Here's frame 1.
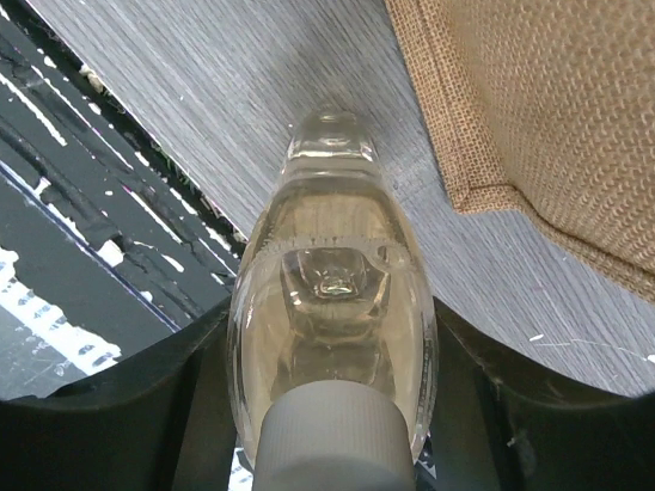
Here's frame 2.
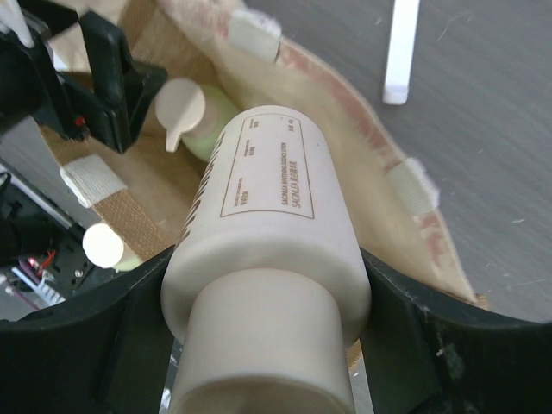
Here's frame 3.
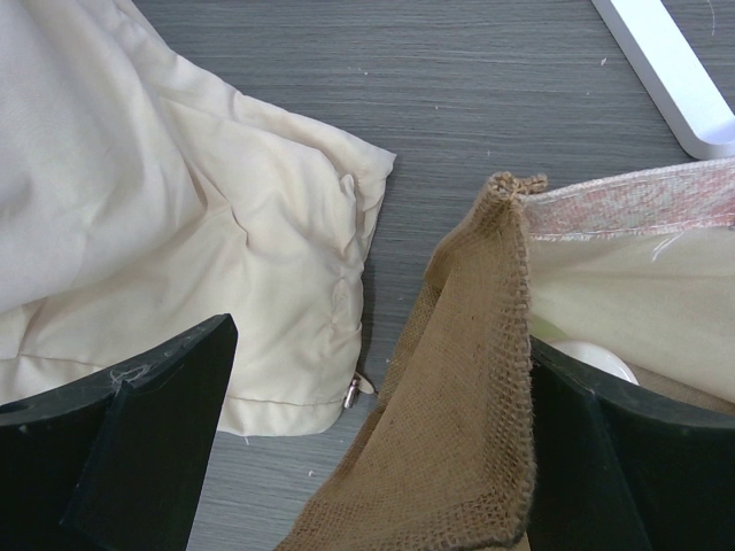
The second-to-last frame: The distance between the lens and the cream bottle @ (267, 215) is 105 millimeters.
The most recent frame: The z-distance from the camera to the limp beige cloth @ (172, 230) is 285 millimeters.
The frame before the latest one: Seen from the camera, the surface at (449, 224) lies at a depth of 444 millimeters.
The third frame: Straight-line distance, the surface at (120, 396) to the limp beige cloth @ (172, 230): 225 millimeters.
